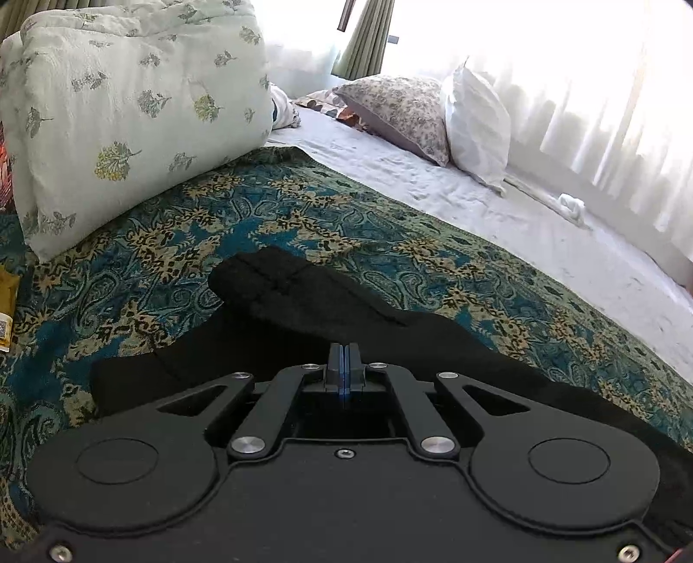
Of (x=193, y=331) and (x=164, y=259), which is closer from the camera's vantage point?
(x=193, y=331)

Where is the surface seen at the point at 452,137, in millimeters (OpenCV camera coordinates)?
(322, -404, 872)

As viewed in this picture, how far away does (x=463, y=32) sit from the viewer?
3.883 ft

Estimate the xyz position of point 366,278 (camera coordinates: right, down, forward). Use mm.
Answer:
(22, 7, 339)

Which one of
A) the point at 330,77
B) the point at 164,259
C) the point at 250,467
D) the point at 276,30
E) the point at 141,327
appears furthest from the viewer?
the point at 330,77

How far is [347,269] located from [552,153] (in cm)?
142.5

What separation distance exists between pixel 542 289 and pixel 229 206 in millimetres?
467

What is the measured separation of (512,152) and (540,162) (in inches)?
5.79

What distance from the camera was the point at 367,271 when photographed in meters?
0.35

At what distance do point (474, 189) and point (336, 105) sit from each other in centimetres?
67.3

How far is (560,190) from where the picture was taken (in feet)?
4.13

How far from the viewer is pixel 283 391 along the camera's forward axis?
3.34 inches

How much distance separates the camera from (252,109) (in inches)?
18.66

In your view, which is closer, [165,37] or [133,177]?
[133,177]

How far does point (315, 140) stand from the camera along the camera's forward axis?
0.75 m

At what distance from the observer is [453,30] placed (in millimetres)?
1202

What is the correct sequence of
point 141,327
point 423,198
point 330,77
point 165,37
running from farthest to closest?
point 330,77, point 423,198, point 165,37, point 141,327

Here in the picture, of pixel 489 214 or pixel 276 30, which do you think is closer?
pixel 489 214

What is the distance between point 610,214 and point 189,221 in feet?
5.53

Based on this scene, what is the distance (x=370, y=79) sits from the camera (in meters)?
0.92

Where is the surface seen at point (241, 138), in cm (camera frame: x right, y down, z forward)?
(-16.6, -21.3, 46.8)

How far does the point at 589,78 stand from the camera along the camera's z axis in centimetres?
96.2

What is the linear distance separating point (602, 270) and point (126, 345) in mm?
919
